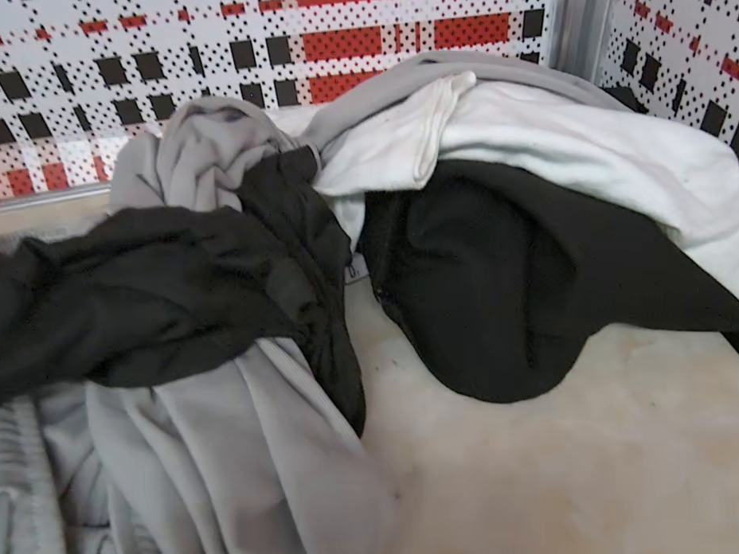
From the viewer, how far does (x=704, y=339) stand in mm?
297

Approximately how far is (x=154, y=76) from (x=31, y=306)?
1.148 ft

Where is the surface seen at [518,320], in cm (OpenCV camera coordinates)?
(7.9, 2.2, 27.5)

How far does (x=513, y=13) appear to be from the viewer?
0.48 meters

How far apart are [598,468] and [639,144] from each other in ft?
0.59

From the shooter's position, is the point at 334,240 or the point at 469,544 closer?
the point at 469,544

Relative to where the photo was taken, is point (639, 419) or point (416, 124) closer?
point (639, 419)

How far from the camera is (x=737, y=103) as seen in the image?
33.6 centimetres

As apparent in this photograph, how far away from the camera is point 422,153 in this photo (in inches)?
11.43

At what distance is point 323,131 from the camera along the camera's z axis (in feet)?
1.22

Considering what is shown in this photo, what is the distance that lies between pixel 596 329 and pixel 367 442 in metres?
0.14

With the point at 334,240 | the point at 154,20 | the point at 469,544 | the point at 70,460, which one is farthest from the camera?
the point at 154,20

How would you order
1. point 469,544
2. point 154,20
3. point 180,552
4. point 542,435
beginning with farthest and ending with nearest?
point 154,20
point 542,435
point 469,544
point 180,552

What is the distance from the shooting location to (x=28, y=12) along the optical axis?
0.44 meters

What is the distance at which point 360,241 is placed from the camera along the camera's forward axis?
0.34 metres

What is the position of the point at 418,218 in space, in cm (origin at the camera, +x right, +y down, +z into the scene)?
(3.1, -3.1, 32.4)

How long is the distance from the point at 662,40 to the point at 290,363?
36.2cm

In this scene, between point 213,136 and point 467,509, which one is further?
point 213,136

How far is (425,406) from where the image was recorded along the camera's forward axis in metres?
0.28

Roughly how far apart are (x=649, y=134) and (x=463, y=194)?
11.9 centimetres

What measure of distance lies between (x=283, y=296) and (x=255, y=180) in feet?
0.35

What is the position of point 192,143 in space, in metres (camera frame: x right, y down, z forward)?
(-0.091, -0.064, 0.292)

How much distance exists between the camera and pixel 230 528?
7.36 inches
